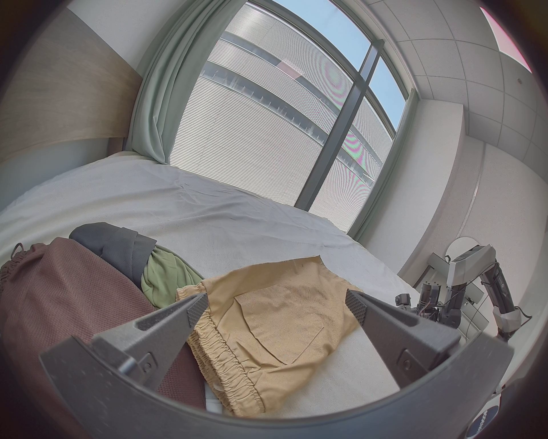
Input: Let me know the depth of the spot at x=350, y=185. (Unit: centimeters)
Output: approximately 168.8cm
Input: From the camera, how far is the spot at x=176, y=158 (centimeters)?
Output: approximately 87.9cm
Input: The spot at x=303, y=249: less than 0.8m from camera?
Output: yep
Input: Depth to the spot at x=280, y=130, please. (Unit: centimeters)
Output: approximately 114.1cm
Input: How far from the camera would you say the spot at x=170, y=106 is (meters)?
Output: approximately 0.631m
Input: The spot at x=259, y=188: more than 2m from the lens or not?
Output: nope
